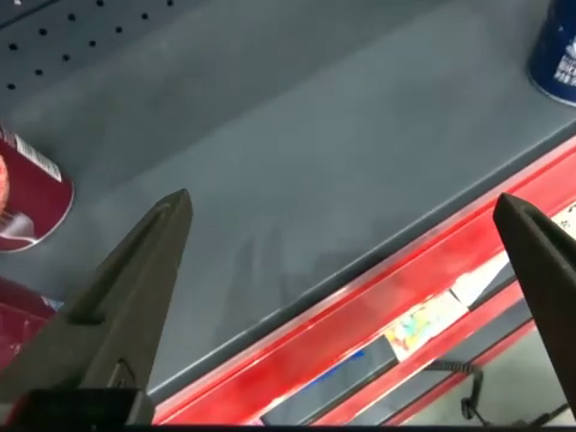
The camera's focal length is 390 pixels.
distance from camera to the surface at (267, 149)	27 centimetres
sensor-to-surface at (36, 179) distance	26 centimetres
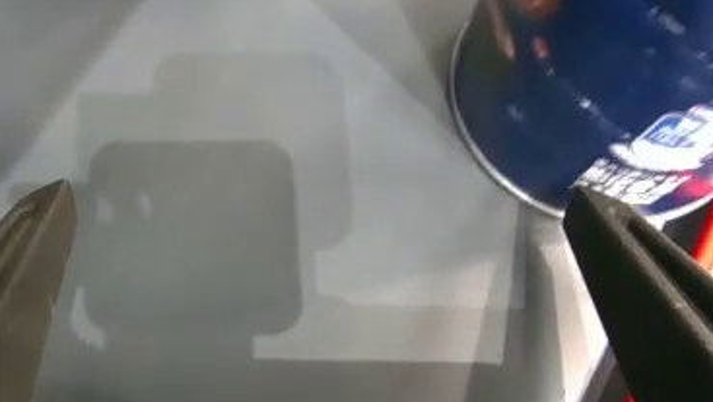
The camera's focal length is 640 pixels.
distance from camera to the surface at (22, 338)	9 centimetres
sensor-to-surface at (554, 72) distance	11 centimetres
